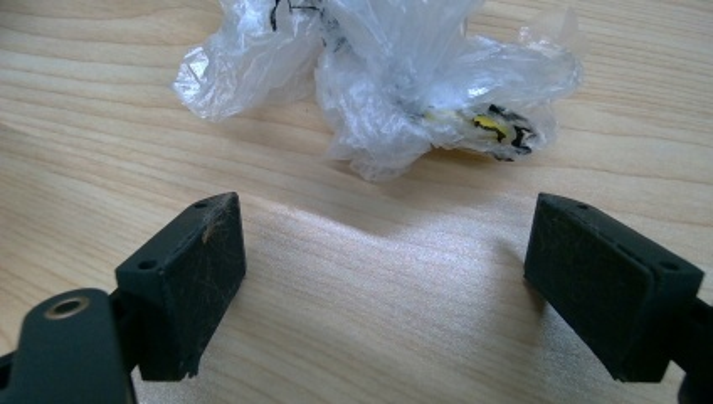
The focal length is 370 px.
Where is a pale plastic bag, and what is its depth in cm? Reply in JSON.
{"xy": [424, 88], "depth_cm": 9.2}
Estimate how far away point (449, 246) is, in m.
0.104
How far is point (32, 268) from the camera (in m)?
0.101
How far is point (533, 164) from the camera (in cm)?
11.7
